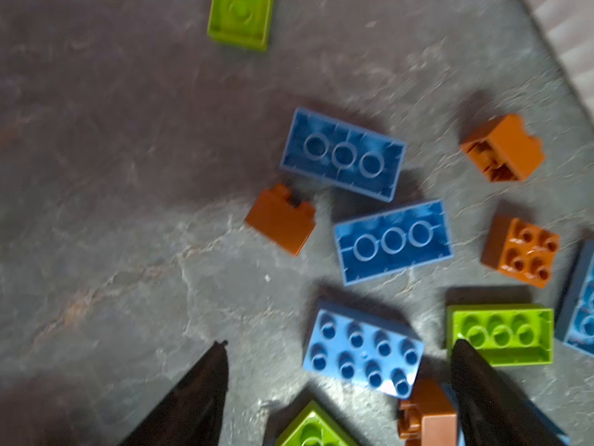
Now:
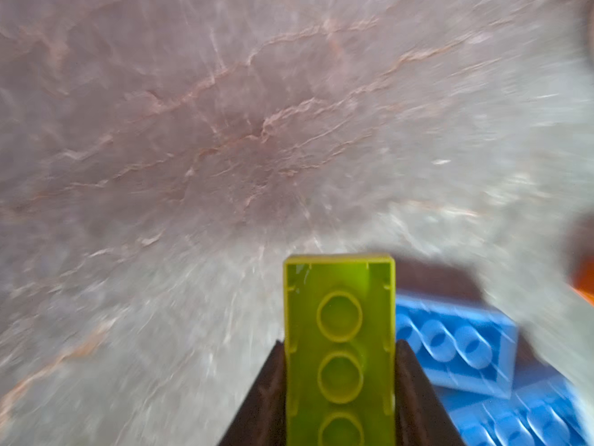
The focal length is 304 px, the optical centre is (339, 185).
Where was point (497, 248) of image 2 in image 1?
[405, 105]
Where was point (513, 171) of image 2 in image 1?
[428, 44]
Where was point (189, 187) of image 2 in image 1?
[128, 1]
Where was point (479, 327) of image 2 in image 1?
[378, 147]
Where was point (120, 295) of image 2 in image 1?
[40, 93]
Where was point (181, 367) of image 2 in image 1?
[100, 171]
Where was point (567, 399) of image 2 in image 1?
[438, 214]
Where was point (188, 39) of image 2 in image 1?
out of view
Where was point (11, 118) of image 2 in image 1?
out of view
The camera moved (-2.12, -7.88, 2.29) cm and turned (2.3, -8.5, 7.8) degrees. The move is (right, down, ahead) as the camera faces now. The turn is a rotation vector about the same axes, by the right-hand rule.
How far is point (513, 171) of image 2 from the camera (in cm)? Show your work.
Same point in image 1: (428, 44)
Lens distortion: small, but non-square pixels can throw off triangulation
Depth ≈ 16.6 cm
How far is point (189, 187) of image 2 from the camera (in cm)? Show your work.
Same point in image 1: (128, 1)
Lens distortion: small, but non-square pixels can throw off triangulation
Depth ≈ 17.6 cm
